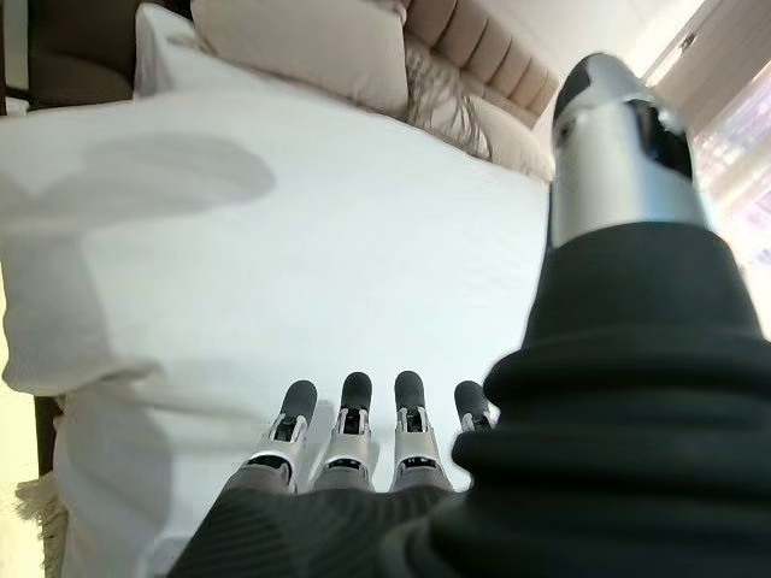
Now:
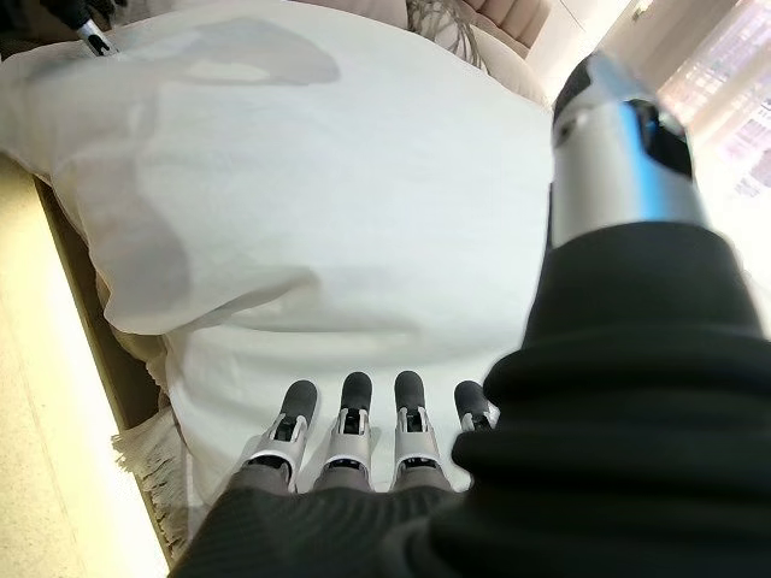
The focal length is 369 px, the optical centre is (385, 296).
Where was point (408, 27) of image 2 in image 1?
[407, 102]
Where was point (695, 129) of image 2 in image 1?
[714, 197]
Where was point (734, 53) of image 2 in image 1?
[751, 125]
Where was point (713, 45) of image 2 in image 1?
[729, 117]
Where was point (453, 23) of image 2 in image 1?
[453, 98]
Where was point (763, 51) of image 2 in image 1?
out of view
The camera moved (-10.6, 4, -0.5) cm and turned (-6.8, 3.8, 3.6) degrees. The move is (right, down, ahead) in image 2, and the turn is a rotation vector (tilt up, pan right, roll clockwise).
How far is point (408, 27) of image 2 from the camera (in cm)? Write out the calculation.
In image 1: (407, 102)
Lens distortion: small
Without the rotation = (407, 102) rotated by (6.8, -3.8, -3.6) degrees = (369, 42)
Disparity in x = 369 - 408 = -39 px
Pixels from centre = 369 - 385 = -16 px
Depth = (focal length * move right - pixels from centre * move ahead) / disparity = (369 * (-10.6) - (-16) * (-0.5)) / (-39) = (-3911.4 - 8) / (-39) = -3919.4 / (-39) = 100.5 cm
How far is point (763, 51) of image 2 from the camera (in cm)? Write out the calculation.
In image 1: out of view, so can't triangulate
Depth ≈ 173.5 cm
